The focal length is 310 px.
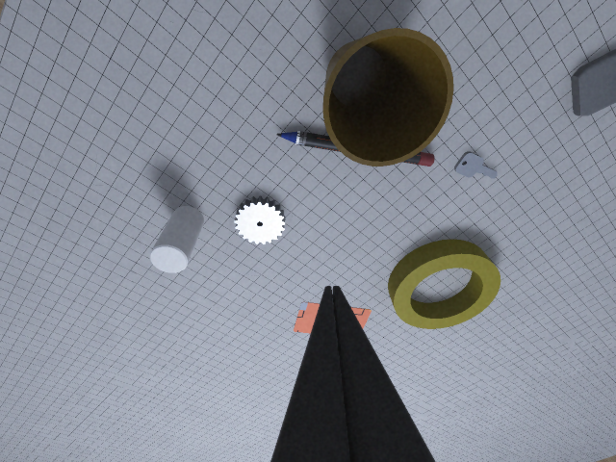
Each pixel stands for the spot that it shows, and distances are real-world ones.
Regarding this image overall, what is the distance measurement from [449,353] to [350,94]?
377 millimetres

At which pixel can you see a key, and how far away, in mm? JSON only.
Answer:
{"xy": [473, 166], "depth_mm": 271}

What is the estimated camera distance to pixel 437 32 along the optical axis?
21.7 centimetres

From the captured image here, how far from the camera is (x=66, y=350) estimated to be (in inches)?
15.43

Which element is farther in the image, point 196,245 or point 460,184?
point 196,245

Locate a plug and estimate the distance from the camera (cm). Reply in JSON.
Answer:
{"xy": [594, 85], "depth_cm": 23.2}

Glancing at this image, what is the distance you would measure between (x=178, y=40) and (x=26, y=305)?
0.333 m

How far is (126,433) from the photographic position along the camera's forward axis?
521 mm

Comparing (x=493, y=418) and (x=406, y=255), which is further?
(x=493, y=418)

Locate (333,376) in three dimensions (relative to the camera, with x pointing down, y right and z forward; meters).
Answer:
(0.042, 0.007, 0.089)

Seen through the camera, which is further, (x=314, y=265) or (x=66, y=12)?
(x=314, y=265)

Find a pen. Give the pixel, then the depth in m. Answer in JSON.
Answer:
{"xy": [327, 145], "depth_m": 0.248}

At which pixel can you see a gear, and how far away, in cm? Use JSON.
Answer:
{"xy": [260, 219], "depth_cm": 28.3}

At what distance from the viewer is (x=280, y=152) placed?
10.23 inches

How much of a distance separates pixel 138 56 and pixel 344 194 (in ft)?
0.613

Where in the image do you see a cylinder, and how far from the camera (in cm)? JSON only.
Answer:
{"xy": [177, 240], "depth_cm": 24.3}

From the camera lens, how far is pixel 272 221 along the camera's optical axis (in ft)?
0.933

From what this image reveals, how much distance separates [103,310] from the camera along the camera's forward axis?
1.163ft

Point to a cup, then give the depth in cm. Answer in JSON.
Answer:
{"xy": [387, 96], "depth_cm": 22.2}

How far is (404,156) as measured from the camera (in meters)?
0.175

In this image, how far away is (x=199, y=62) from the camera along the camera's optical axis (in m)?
0.220

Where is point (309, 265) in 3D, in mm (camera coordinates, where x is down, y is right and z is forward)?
(36, 2, 331)

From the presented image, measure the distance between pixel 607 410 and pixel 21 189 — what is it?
35.63 inches
